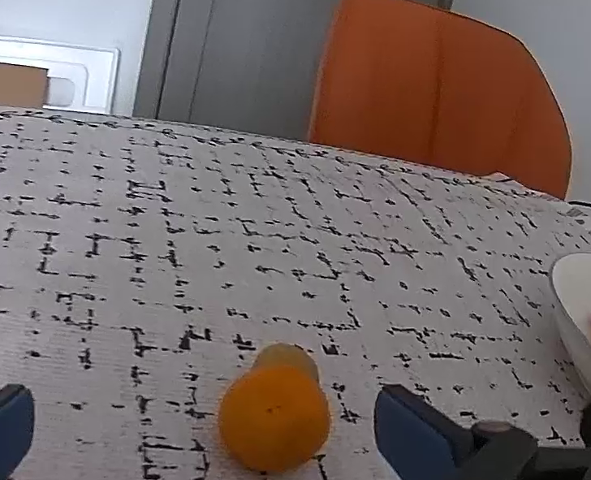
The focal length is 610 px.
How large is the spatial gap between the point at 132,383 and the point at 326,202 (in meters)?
0.241

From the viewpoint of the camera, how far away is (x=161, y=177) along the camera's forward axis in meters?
0.404

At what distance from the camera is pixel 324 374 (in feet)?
0.877

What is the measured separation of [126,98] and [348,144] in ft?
3.600

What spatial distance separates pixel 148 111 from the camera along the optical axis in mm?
1684

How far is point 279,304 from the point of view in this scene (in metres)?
0.297

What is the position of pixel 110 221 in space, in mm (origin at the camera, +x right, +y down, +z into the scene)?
(-104, -11, 331)

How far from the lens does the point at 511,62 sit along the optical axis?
0.900m

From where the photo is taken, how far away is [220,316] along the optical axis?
10.84 inches

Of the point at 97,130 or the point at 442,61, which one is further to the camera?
the point at 442,61

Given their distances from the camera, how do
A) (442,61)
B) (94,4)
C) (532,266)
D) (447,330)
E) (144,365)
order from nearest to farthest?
(144,365)
(447,330)
(532,266)
(442,61)
(94,4)

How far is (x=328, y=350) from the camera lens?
0.284m

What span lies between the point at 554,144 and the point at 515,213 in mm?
441

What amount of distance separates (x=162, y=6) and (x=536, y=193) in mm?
1257

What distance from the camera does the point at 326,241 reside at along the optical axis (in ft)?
1.243

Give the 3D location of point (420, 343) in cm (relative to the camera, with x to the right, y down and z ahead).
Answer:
(6.6, 5.3, 30.7)

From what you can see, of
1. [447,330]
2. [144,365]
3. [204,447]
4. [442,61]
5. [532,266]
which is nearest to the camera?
[204,447]

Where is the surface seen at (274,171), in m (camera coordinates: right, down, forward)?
(-0.016, -0.053, 0.465)

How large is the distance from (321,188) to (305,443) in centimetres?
27.8

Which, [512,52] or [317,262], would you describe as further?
[512,52]

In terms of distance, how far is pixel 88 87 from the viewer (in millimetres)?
1587

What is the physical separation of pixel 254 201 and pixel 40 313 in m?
0.190
